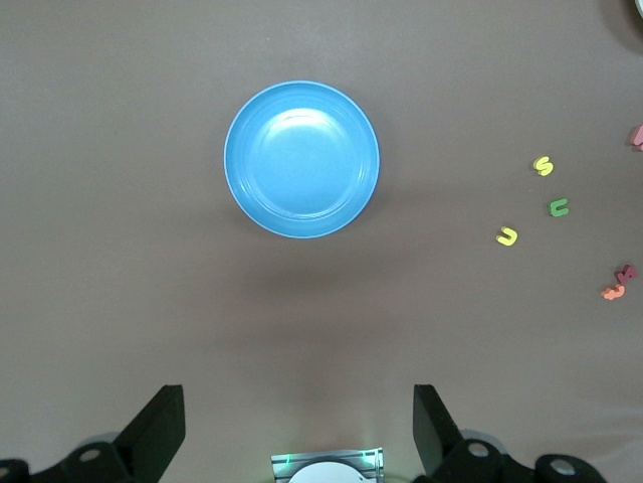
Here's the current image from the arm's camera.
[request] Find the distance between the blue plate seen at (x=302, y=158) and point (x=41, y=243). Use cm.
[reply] I'd say 38.7 cm.
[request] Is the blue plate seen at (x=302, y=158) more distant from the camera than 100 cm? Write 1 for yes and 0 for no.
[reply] 0
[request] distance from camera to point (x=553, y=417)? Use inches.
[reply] That's 26.0 in.
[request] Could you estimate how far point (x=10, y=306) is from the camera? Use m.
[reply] 0.572 m or so.
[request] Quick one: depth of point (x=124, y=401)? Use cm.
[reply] Its depth is about 63.0 cm.
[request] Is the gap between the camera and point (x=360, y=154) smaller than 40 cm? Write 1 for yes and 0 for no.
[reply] 0
